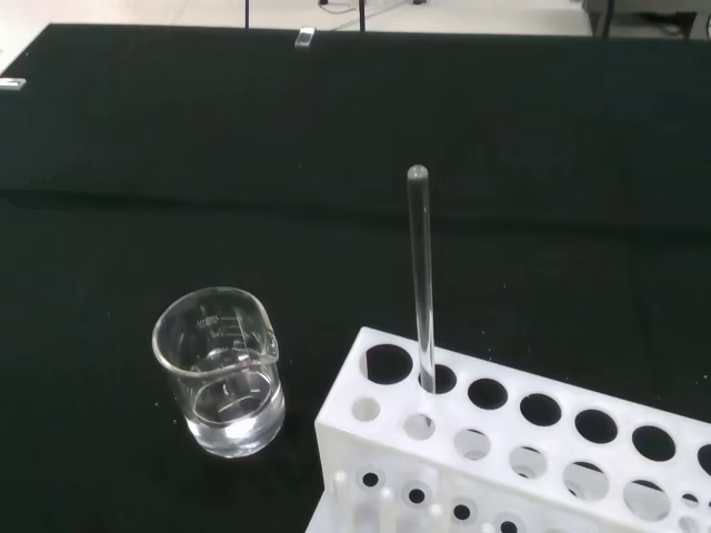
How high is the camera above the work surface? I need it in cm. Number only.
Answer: 40.5
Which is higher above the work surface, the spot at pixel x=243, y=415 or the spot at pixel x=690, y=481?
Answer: spot at pixel x=690, y=481
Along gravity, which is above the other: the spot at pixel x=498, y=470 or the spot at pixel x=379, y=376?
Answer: spot at pixel x=498, y=470
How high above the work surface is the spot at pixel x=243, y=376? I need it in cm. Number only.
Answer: 8.1
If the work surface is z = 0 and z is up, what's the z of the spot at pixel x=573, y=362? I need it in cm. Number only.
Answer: 0.0
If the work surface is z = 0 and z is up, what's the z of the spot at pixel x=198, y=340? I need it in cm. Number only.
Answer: 6.0
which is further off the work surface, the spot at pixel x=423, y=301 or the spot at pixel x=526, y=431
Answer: spot at pixel x=423, y=301
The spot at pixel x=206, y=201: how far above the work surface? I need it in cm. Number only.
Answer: 0.0
